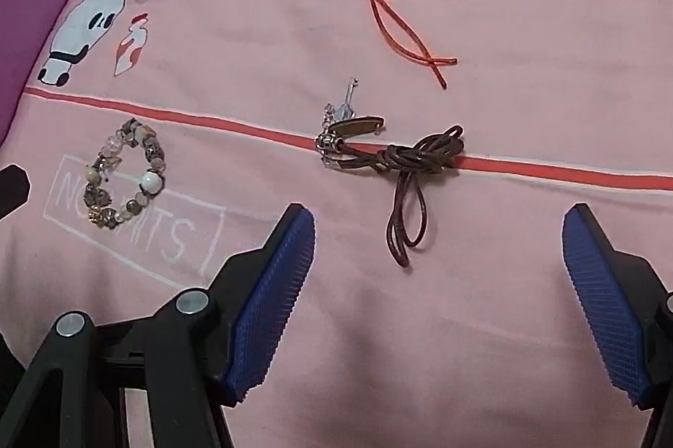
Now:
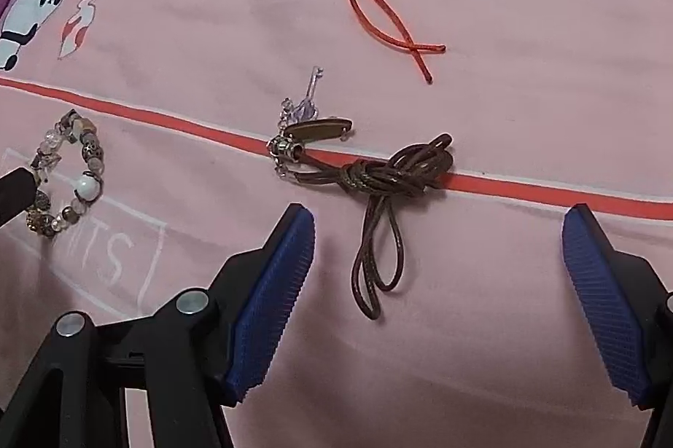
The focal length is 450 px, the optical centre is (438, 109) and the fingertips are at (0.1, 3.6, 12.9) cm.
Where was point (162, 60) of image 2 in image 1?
[216, 75]
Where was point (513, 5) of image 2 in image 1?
[512, 24]
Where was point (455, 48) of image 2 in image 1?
[465, 60]
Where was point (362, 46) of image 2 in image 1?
[389, 60]
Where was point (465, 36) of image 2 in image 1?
[473, 50]
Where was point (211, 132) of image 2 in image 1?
[264, 132]
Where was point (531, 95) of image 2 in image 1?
[526, 94]
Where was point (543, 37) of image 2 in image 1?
[536, 49]
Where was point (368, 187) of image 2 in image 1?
[398, 165]
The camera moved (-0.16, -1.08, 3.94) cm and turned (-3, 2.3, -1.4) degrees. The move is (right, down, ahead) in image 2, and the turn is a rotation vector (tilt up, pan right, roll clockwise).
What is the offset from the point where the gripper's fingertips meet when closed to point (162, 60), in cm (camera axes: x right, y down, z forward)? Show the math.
Same point in image 1: (216, 75)
Lens distortion: too large to triangulate
Depth by eye ≈ 18.2 cm
Right of the camera ≈ -13.0 cm
Down from the camera ≈ -2.3 cm
From the fingertips = (right, down, depth) - fingertips = (-13.0, -2.3, 18.2) - (0.1, 3.6, 12.9) = (-13.1, -5.9, 5.3) cm
If I closed now, would that point be between the fingertips? no
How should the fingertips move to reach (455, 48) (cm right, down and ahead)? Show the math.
Same point in image 1: (465, 60)
Lens distortion: too large to triangulate
Depth by eye ≈ 16.8 cm
Right of the camera = (x - centre x) * depth / focal length = (455 - 438) * 16.8 / 450 = 0.6 cm
Down from the camera = (y - centre y) * depth / focal length = (48 - 109) * 16.8 / 450 = -2.3 cm
From the fingertips = (right, down, depth) - fingertips = (0.6, -2.3, 16.8) - (0.1, 3.6, 12.9) = (0.5, -5.9, 3.9) cm
If I closed now, would that point be between the fingertips? no
